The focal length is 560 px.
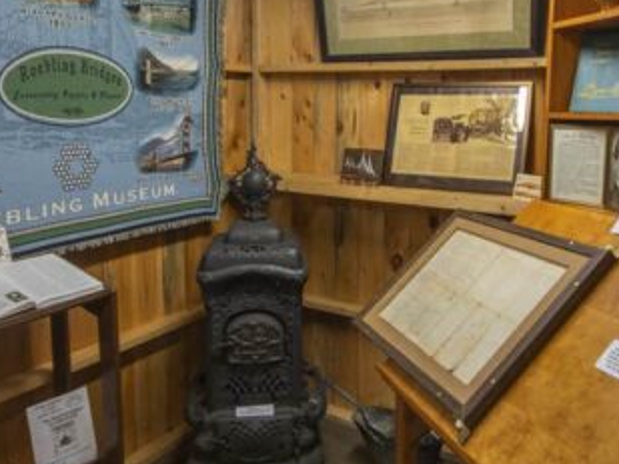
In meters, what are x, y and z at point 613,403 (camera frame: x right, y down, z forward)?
(0.60, 0.34, 1.09)

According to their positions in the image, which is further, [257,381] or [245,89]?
[245,89]

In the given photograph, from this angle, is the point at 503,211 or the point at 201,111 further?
the point at 201,111

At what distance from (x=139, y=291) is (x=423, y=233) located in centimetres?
123

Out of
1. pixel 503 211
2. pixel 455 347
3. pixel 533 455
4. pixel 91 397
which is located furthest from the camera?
pixel 91 397

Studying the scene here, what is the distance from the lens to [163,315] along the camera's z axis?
101 inches

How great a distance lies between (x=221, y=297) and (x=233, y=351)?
21 cm

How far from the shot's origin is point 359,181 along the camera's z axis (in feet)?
8.08

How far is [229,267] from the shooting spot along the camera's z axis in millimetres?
2165

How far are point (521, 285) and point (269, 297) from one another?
3.49 feet

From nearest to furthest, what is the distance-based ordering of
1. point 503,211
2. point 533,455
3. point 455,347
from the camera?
point 533,455
point 455,347
point 503,211

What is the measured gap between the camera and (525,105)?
2.03 meters

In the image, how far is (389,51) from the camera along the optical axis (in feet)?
7.66

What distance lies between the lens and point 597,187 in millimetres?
1589

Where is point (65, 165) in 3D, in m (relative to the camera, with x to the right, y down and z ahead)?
(-0.82, -0.24, 1.98)

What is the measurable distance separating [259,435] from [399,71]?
1.56 m

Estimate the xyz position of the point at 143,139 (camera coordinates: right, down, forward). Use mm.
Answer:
(-634, -368, 2224)

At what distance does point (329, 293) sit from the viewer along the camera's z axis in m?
2.80

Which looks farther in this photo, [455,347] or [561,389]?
[455,347]

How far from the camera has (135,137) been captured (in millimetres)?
2195

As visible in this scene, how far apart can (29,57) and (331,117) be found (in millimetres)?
1272

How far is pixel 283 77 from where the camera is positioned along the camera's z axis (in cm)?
273

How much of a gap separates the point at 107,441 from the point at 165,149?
1069 mm
